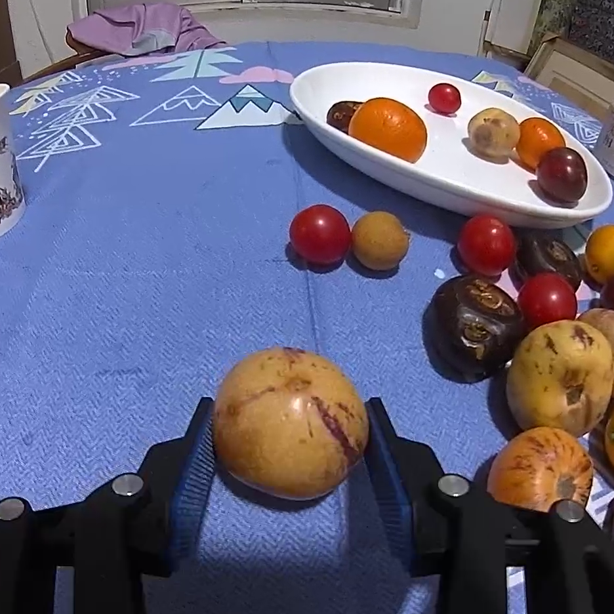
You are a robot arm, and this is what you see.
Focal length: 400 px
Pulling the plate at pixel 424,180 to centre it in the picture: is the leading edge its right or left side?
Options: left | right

left

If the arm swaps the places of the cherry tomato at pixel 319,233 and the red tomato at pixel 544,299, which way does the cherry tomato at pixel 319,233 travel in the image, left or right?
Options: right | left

right

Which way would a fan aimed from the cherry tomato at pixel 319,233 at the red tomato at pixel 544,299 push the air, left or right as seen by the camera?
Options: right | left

right

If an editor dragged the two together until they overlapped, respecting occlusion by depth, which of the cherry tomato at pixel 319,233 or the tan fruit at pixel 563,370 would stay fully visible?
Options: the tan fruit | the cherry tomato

the tan fruit

